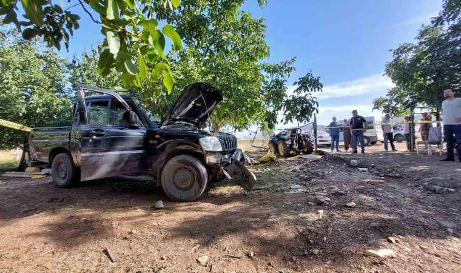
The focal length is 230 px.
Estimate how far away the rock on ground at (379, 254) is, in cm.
200.8
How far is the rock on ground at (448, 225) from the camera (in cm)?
255.9
